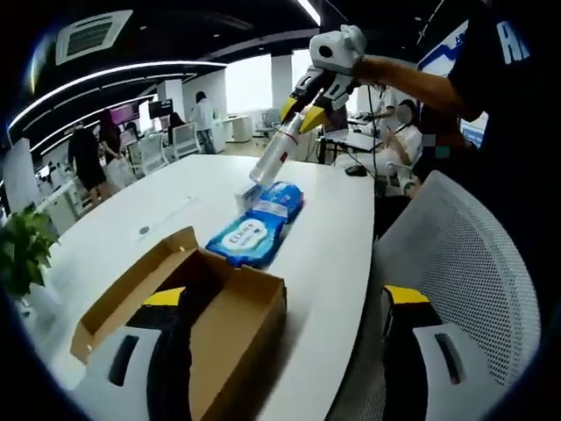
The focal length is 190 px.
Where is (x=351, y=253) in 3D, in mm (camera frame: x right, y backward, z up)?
(140, -376, -94)

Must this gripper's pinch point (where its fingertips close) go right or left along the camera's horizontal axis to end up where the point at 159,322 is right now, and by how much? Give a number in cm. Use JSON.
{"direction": "left", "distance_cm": 5.4}

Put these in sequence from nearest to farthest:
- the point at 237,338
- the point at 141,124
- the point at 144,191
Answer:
the point at 237,338 < the point at 144,191 < the point at 141,124

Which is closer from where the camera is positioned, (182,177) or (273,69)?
(182,177)

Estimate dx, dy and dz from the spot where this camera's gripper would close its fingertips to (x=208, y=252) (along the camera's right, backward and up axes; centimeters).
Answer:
(-11.9, -13.8, -1.5)

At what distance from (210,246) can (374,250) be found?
0.356m

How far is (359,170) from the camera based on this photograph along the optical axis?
735 millimetres

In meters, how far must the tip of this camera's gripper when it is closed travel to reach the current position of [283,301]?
0.133

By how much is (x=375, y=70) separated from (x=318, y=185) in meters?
0.452

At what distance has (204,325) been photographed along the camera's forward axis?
0.234m

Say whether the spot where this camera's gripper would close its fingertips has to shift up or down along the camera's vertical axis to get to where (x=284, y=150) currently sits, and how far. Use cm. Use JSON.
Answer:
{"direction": "up", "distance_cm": 13.3}

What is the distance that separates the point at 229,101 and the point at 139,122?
9.446 feet

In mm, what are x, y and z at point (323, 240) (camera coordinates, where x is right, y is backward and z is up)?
(84, -413, -71)

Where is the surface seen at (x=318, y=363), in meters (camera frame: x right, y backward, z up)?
(0.044, -0.190, -0.215)

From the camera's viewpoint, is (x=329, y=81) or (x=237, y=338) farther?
(x=329, y=81)

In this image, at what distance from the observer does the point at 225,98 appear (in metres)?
4.980

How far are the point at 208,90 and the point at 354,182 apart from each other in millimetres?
6548

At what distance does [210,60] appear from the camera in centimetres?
389.0

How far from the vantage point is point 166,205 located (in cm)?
56.5

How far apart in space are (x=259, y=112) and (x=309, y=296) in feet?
18.165

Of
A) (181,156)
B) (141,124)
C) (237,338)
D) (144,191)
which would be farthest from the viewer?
(141,124)

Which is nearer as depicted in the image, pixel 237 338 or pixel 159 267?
pixel 237 338

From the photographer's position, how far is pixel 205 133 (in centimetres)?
326.5

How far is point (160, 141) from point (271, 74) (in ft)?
12.608

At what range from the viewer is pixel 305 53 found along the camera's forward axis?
369.8cm

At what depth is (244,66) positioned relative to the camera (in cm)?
430.9

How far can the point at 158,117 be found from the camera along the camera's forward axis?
2753mm
